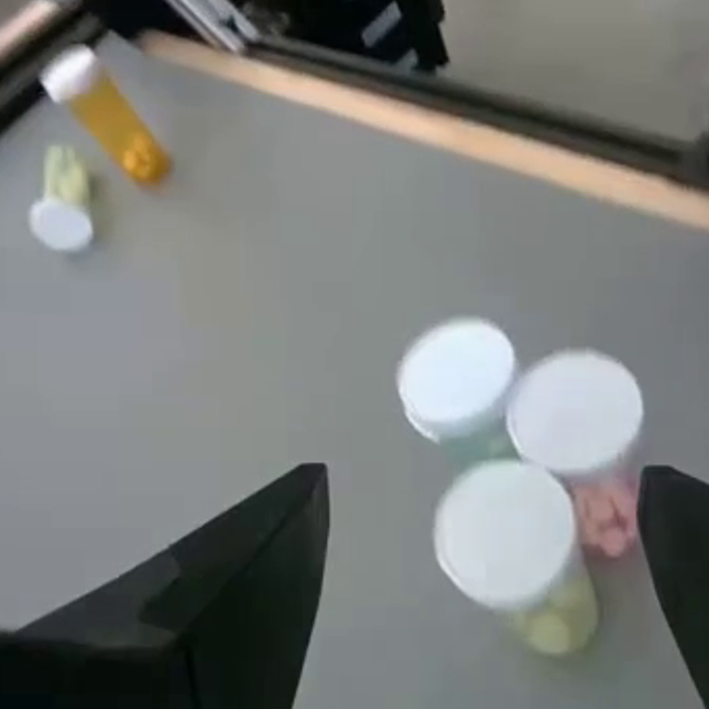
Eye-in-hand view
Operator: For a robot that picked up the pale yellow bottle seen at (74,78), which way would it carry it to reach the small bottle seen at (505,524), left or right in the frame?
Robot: right
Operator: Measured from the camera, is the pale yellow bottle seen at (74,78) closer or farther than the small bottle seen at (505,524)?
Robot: farther
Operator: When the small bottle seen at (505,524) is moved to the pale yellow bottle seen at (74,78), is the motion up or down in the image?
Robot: up
